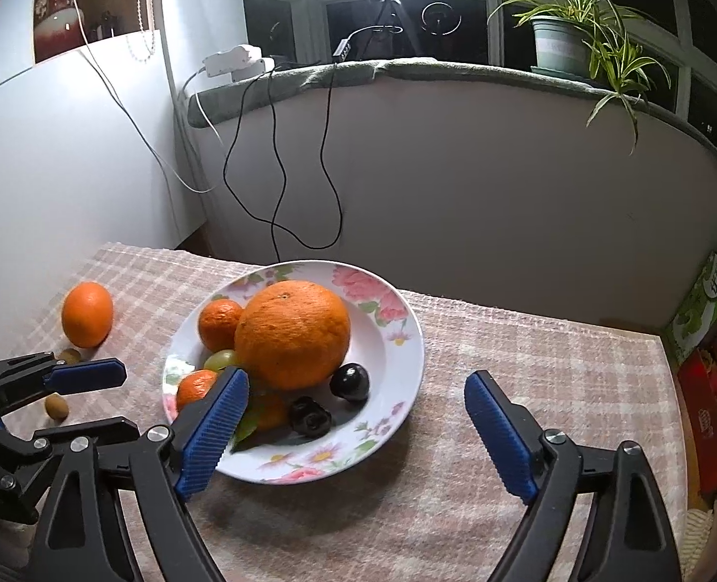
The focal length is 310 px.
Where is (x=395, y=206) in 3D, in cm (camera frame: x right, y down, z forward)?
(6.6, -14.9, 52.7)

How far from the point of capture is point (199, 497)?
139mm

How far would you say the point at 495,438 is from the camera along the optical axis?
0.082 metres

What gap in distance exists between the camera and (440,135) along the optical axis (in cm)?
41.6

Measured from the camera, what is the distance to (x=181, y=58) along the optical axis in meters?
0.451

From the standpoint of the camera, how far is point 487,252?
521 millimetres

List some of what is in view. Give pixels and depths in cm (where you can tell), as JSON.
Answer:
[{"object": "red box", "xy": [705, 423]}, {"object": "green box", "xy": [710, 294]}, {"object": "potted plant", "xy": [564, 40]}, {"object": "flowered white plate", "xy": [402, 333], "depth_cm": 19.7}, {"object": "loose orange", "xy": [87, 315]}]

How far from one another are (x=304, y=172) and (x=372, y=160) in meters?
0.130

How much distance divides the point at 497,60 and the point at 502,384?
3.818 feet

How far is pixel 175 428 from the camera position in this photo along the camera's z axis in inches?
2.83

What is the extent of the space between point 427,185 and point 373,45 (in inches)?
11.45

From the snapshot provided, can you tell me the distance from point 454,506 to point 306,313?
0.140 m

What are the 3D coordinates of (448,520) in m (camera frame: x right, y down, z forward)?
(0.050, 0.126, 0.127)

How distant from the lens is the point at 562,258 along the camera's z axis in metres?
0.472

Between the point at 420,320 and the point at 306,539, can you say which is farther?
the point at 420,320

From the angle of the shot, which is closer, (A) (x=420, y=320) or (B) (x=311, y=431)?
(B) (x=311, y=431)

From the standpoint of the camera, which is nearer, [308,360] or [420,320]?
[308,360]

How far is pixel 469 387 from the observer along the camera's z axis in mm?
109
